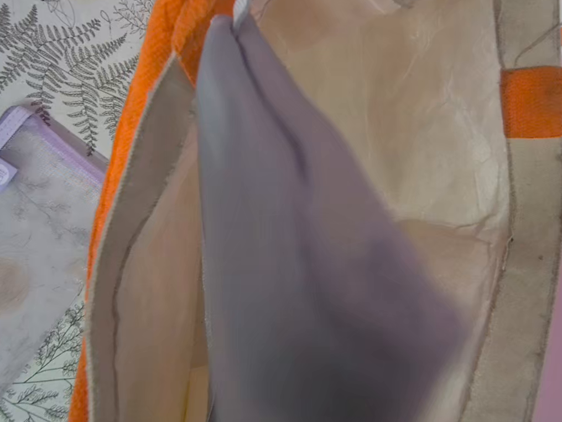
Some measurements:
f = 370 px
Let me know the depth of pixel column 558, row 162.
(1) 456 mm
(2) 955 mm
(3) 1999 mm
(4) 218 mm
4
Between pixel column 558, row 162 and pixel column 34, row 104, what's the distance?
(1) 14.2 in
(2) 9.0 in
1
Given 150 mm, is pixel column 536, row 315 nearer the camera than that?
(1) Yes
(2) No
2
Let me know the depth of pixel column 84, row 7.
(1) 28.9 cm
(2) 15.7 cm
1
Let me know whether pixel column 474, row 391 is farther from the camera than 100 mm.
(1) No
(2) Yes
2
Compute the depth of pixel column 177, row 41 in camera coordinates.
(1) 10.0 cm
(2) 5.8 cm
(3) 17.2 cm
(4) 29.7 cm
1
